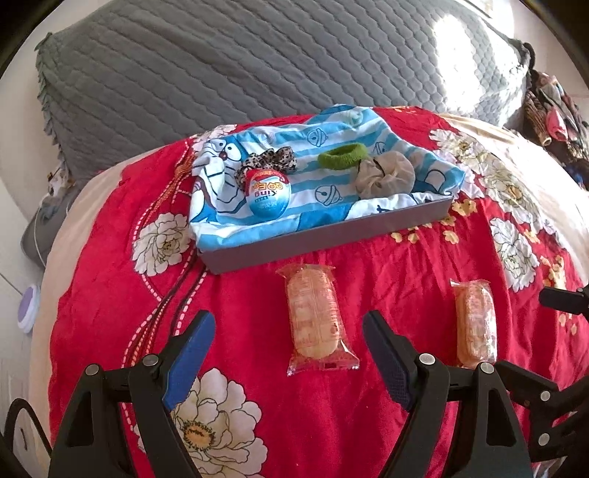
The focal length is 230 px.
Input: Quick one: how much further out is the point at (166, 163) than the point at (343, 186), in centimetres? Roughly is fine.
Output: 8 centimetres
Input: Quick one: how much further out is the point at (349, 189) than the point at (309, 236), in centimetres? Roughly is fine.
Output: 7 centimetres
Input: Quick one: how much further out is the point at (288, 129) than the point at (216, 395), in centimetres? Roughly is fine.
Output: 19 centimetres
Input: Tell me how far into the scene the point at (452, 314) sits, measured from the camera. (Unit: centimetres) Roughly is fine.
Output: 18 centimetres
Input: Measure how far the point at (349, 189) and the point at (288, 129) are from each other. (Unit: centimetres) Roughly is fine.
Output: 16 centimetres
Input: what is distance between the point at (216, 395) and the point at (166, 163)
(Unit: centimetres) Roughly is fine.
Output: 41 centimetres
